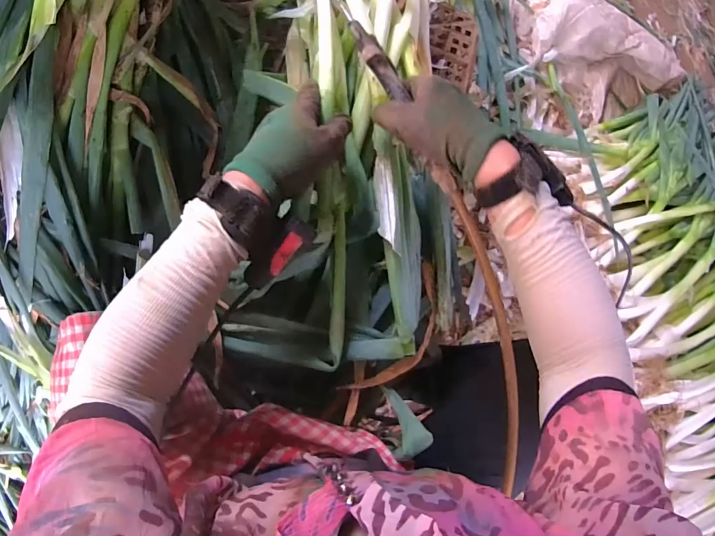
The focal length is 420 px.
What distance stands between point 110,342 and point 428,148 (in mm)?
292

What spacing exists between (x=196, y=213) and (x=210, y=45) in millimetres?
335

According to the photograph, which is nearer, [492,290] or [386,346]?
[492,290]

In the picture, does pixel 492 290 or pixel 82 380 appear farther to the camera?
pixel 492 290

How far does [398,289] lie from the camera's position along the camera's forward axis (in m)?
0.407

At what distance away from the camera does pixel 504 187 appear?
0.322 metres

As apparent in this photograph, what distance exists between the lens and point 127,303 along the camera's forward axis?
263 mm

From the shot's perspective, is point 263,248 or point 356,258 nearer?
point 263,248

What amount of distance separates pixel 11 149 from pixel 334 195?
0.327 meters

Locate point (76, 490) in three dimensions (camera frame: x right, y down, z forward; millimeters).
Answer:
(-135, 125, 162)

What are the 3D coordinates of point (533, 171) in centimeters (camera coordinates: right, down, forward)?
(14.6, -7.1, 31.5)

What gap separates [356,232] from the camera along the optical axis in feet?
1.468

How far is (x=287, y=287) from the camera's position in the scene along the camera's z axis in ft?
1.659

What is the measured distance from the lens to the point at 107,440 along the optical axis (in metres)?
0.200

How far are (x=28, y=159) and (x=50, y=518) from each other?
1.075 feet

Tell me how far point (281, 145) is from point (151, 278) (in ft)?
0.468

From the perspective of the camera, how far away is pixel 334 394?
543mm

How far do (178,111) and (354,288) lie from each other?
0.313 metres

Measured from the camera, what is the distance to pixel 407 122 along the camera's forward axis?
0.344m

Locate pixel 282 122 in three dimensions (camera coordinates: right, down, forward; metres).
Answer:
(-0.060, -0.121, 0.331)

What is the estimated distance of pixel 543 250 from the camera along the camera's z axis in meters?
0.319
